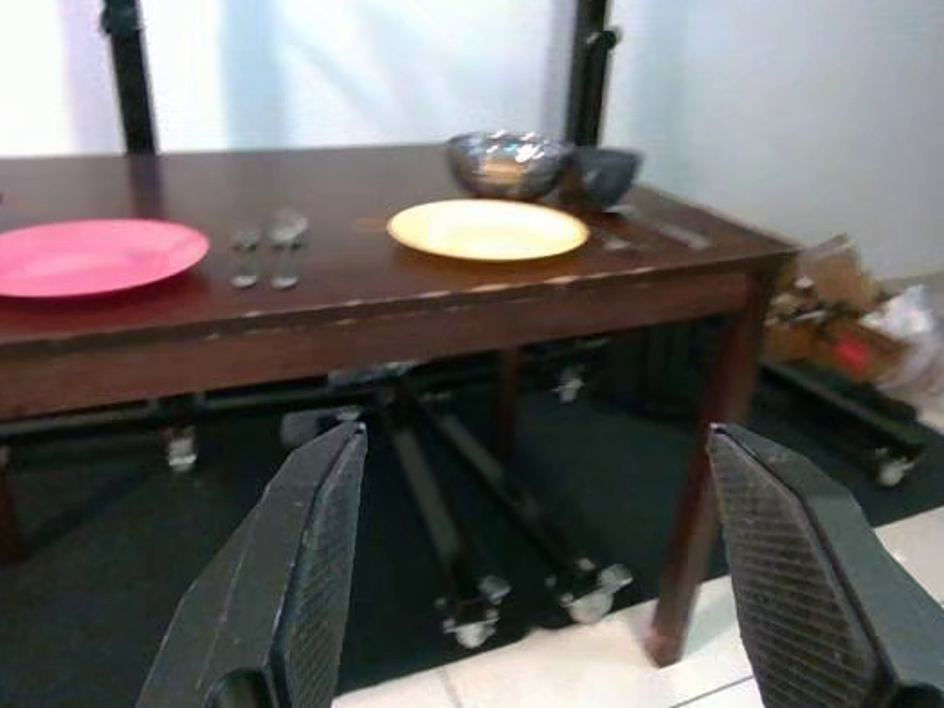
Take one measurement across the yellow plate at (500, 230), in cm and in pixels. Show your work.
True size ≈ 19.7 cm
Opposite edges: (388, 224), (587, 235)
Apparent size = √((587 - 388)² + (235 - 224)²) = 199 px
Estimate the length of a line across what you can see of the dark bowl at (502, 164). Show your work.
True size ≈ 13.6 cm
Opposite edges: (450, 161), (563, 169)
Apparent size = √((563 - 450)² + (169 - 161)²) = 113 px
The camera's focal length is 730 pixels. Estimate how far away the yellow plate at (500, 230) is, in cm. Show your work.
Distance = focal length × true size / apparent size = 730 × 19.7 / 199 = 72.3 cm
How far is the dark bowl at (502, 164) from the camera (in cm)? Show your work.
Distance = focal length × true size / apparent size = 730 × 13.6 / 113 = 87.9 cm
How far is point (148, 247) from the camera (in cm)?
65.8
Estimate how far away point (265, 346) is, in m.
0.57
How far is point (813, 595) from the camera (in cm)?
7.6
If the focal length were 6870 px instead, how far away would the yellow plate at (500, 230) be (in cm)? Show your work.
Distance = focal length × true size / apparent size = 6870 × 19.7 / 199 = 680.1 cm
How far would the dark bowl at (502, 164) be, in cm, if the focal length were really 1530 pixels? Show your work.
Distance = focal length × true size / apparent size = 1530 × 13.6 / 113 = 184.1 cm
